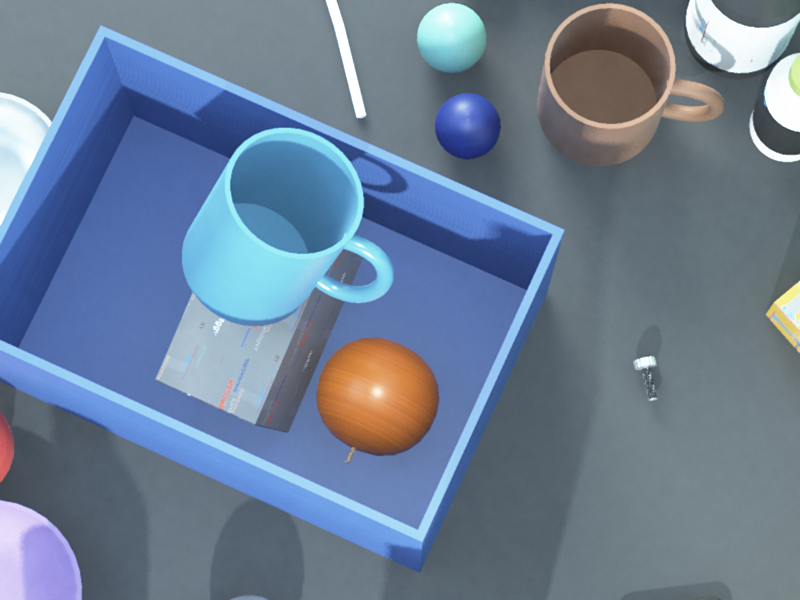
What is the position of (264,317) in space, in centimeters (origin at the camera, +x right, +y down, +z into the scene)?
(-8.0, 1.0, 149.1)

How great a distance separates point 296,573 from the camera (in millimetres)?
1591

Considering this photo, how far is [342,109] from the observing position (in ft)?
5.430

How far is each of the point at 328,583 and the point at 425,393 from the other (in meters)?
0.142

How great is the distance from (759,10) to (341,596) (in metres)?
0.448

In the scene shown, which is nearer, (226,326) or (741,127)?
(226,326)

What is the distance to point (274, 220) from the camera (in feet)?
5.019

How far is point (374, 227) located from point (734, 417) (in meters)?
0.263

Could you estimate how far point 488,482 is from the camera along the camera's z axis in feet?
5.260

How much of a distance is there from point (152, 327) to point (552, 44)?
1.032 ft

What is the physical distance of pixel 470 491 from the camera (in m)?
1.602

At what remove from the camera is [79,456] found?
5.271ft

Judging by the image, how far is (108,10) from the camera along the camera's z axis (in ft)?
5.477

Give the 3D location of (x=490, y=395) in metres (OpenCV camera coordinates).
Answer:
(0.053, 0.056, 1.461)

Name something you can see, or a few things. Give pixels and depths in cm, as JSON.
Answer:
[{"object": "ball", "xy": [451, 38], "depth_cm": 161.9}]

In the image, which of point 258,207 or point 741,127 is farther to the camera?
point 741,127

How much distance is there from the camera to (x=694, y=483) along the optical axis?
5.260 feet
